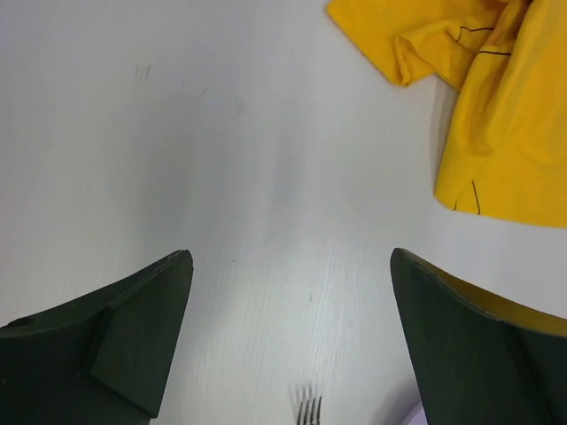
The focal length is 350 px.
Range to the fork tines at (309, 410)? I need it in m. 0.35 m.
What's the range from the camera to the placemat at (478, 97)? I need it in m. I'd estimate 0.36 m.
What's the depth to point (39, 225)? I need it in m. I'd estimate 0.29 m.
Going by depth from the camera, is point (42, 317) the nearer one relative to point (516, 225)? yep
ok so point (16, 264) and point (487, 206), which one is further away from the camera in this shot My answer is point (487, 206).
For point (263, 301) and point (482, 211), which is farther from the camera? Farther: point (482, 211)
